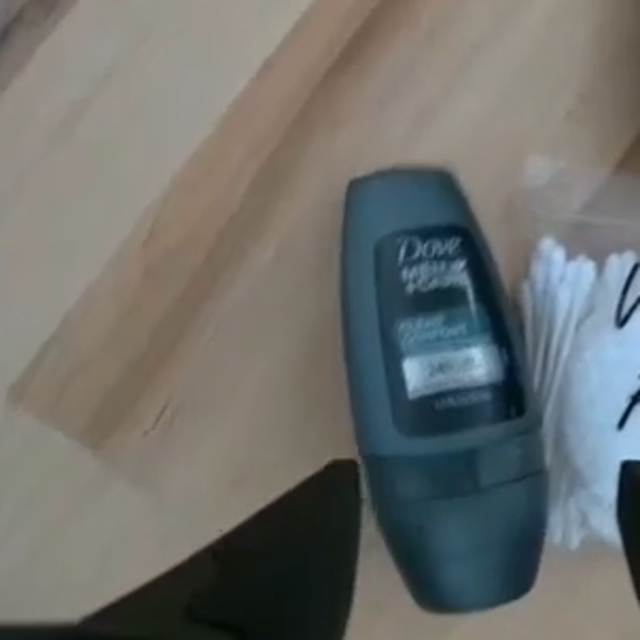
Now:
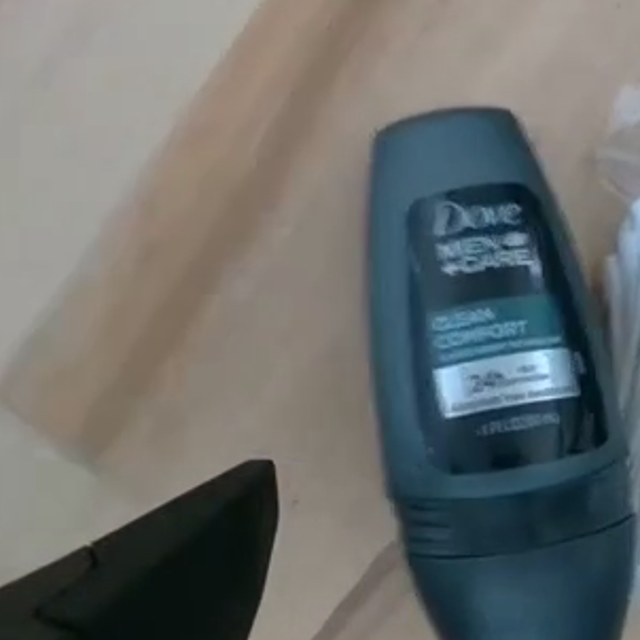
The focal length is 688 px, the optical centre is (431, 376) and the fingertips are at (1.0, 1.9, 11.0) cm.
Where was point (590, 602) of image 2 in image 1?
[515, 535]
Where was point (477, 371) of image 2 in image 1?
[432, 362]
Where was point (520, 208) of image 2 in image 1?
[461, 241]
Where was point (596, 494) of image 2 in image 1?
[519, 452]
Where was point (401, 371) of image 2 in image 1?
[374, 363]
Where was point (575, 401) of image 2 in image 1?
[502, 384]
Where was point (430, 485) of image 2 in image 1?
[395, 445]
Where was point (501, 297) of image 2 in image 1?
[448, 308]
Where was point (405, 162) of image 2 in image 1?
[372, 207]
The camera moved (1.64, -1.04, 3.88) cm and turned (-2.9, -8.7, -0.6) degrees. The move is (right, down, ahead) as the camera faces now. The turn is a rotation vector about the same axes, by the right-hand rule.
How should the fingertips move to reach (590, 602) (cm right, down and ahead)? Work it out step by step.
Match in image 1: (515, 535)
Lens distortion: small
With the camera's turn undone = (515, 535) rotated by (2.9, 8.7, 0.6) degrees = (621, 504)
Disparity in y = 504 - 602 = -98 px
Pixels from centre = 504 - 376 = 128 px
Depth = (focal length · move down - pixels from centre · move ahead) / disparity = (688 · (-1.04) - 128 · 3.88) / (-98) = (-715.52 - 496.64) / (-98) = -1212.16 / (-98) = 12.4 cm
Right of the camera = (x - centre x) · depth / focal length = (590 - 431) · 12.4 / 688 = 2.9 cm
Down from the camera = (y - centre y) · depth / focal length = (602 - 376) · 12.4 / 688 = 4.1 cm
Offset = (right, down, depth) - fingertips = (2.9, 4.1, 12.4) - (1.0, 1.9, 11.0) = (1.9, 2.2, 1.4) cm
Would closing now pinch that exact spot? no
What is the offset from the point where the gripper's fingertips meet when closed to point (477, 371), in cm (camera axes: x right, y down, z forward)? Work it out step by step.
Match in image 1: (432, 362)
Lens distortion: small
With the camera's turn undone = (432, 362) rotated by (2.9, 8.7, 0.6) degrees = (538, 327)
Disparity in x = 538 - 477 = 61 px
Pixels from centre = 538 - 431 = 107 px
Depth = (focal length · move right - pixels from centre · move ahead) / disparity = (688 · 1.64 - 107 · 3.88) / 61 = (1128.32 - 415.16) / 61 = 713.16 / 61 = 11.7 cm
Right of the camera = (x - centre x) · depth / focal length = (477 - 431) · 11.7 / 688 = 0.8 cm
Down from the camera = (y - centre y) · depth / focal length = (371 - 376) · 11.7 / 688 = -0.1 cm
Offset = (right, down, depth) - fingertips = (0.8, -0.1, 11.7) - (1.0, 1.9, 11.0) = (-0.2, -2.0, 0.7) cm
Would closing now pinch that exact spot? maybe
